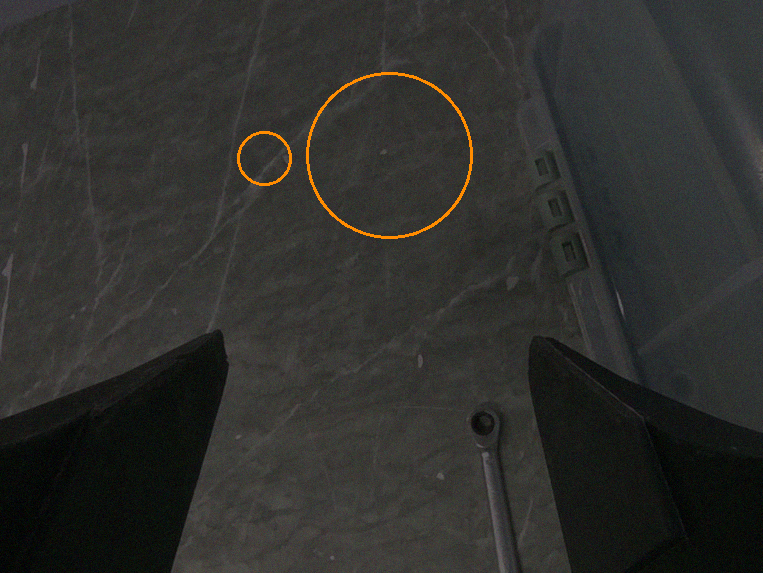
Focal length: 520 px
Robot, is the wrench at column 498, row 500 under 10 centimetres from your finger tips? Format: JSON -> {"estimate": false}
